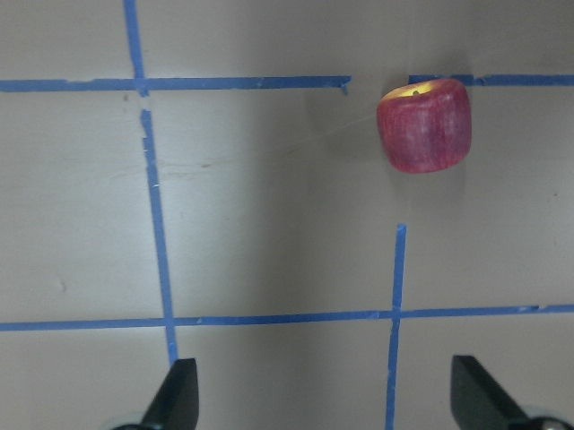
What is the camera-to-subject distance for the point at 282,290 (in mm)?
433

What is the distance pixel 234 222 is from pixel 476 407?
0.310 meters

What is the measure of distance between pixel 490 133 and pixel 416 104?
0.374ft

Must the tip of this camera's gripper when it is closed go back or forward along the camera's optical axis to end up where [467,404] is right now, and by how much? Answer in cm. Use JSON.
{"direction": "back", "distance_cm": 2.9}

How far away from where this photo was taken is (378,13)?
1.173 feet

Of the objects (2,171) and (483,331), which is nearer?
(2,171)

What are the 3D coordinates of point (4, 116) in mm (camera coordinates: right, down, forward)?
(-256, -90, 371)

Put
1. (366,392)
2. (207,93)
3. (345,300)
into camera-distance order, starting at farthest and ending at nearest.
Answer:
(366,392), (345,300), (207,93)

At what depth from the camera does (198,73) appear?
36.6 cm

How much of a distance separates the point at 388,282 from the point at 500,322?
0.138m

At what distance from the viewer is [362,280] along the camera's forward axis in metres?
0.434

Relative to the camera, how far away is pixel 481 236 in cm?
42.4

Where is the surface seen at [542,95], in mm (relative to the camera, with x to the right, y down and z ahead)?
(234, -112, 384)

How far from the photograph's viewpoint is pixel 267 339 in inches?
17.74

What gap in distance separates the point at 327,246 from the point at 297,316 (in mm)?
85

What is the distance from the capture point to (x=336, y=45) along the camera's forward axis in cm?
36.4

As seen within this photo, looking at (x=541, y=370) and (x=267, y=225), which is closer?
(x=267, y=225)

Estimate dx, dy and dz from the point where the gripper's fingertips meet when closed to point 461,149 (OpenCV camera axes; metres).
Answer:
(0.127, -0.112, 0.177)

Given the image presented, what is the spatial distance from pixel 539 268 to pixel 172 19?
434 millimetres

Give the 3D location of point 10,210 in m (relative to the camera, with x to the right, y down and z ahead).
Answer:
(-0.267, -0.006, 0.397)

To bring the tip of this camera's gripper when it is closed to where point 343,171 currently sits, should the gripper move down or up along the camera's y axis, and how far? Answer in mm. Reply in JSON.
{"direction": "up", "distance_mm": 101}

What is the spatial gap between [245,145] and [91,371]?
0.301 meters

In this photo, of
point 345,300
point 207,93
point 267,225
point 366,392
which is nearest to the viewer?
point 207,93

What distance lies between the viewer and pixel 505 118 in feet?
1.278

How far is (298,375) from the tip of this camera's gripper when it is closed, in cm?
32.8

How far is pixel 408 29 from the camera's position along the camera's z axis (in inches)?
14.28

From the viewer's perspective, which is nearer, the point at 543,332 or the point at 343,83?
the point at 343,83
